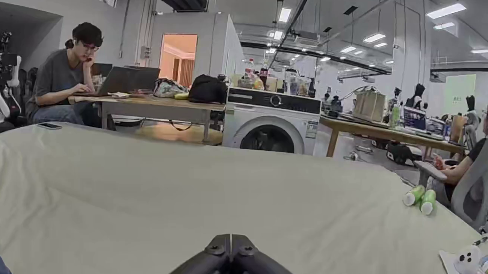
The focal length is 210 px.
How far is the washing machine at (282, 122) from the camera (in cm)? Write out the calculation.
Real span: about 58.0 cm
Edge pixels: (225, 116), (317, 127)
Apparent span = sqrt((317 - 225)^2 + (127 - 116)^2) = 93 px
Depth = focal length * real span / apparent span = 210 * 58.0 / 93 = 131.0 cm
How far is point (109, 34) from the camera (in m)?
4.894
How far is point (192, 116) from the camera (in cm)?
129.1
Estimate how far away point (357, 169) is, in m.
0.846
